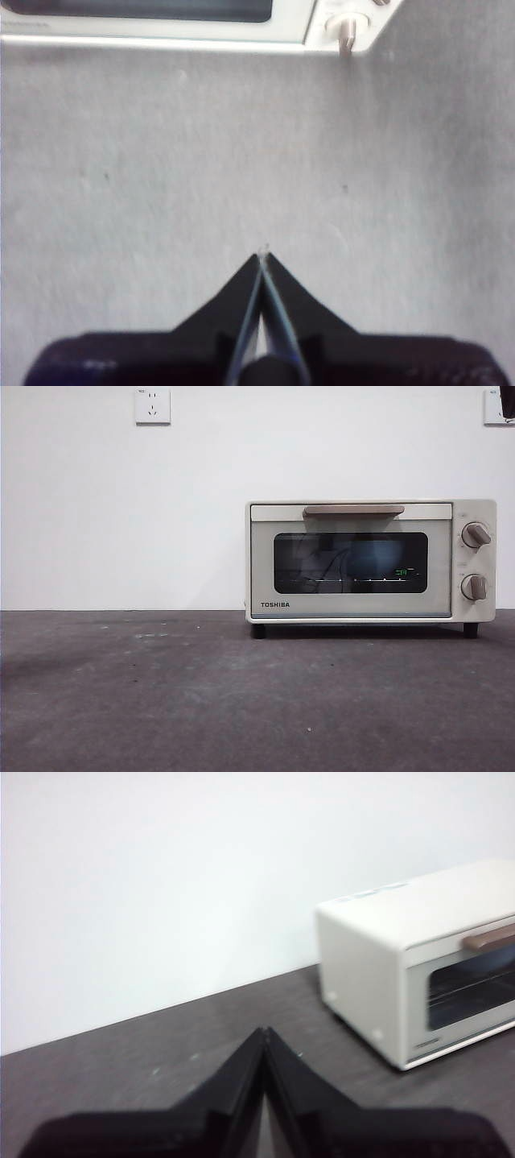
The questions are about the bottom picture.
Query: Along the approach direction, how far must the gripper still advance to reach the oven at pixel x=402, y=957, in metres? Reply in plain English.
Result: The along-axis distance from the fingertips to the oven at pixel x=402, y=957 works out to 0.278 metres.
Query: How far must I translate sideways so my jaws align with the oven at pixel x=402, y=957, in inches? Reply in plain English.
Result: Measured sideways from the fingers, the position of the oven at pixel x=402, y=957 is 6.0 inches right.
